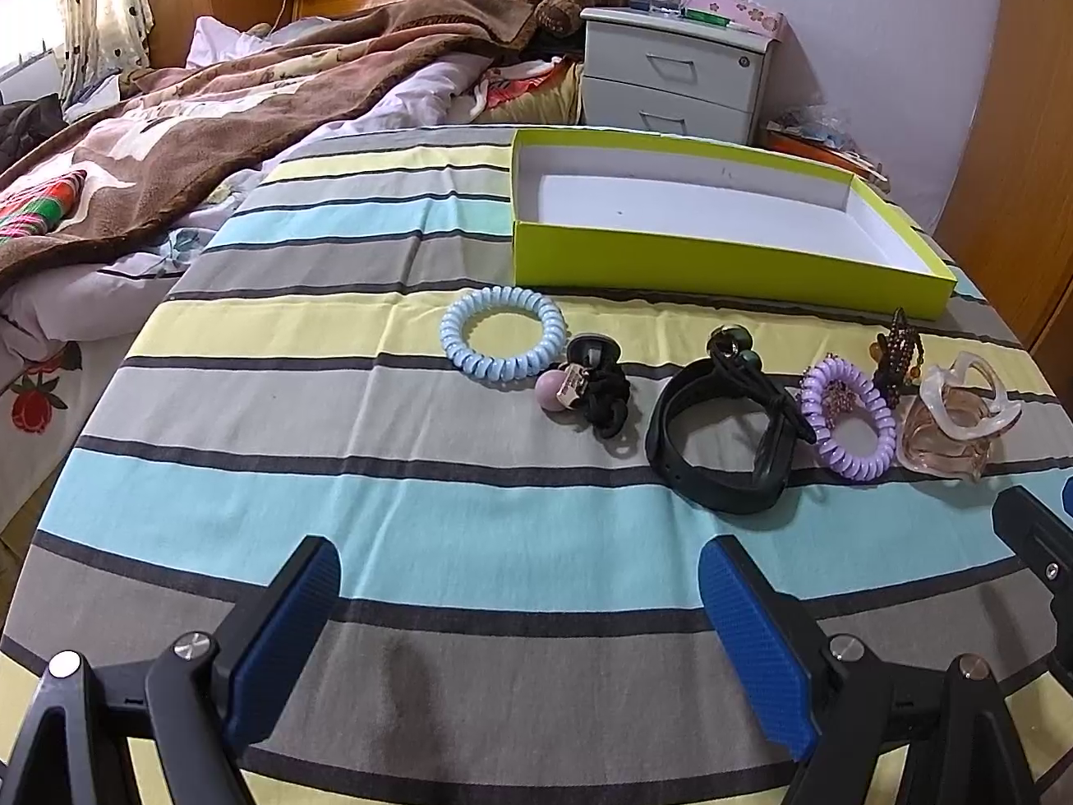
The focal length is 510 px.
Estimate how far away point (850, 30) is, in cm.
85.7
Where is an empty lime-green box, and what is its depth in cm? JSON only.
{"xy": [689, 257], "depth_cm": 22.3}
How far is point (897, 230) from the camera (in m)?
0.272
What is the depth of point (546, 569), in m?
0.146
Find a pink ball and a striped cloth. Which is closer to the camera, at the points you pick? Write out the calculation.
Pink ball: pixel (591, 389), depth: about 18.1 cm
Striped cloth: pixel (443, 512), depth: about 15.9 cm
Compare the depths: 15.9 < 18.1
Closer: striped cloth
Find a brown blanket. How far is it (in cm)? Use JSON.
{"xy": [139, 167], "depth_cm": 57.4}
